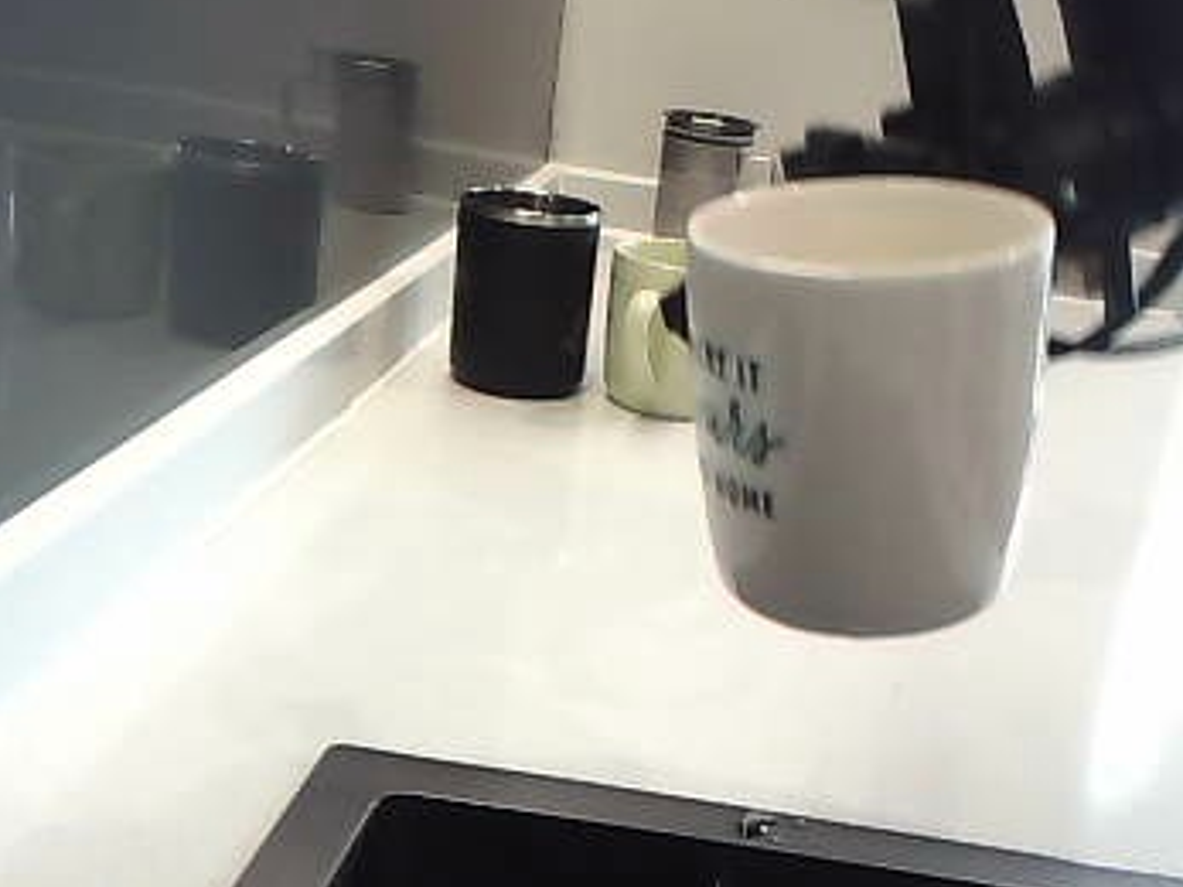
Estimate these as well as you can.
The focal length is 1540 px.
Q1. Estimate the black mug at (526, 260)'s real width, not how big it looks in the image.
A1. 7.7 cm

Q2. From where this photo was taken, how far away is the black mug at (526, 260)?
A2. 88.4 cm

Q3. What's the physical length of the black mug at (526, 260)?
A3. 12.0 cm

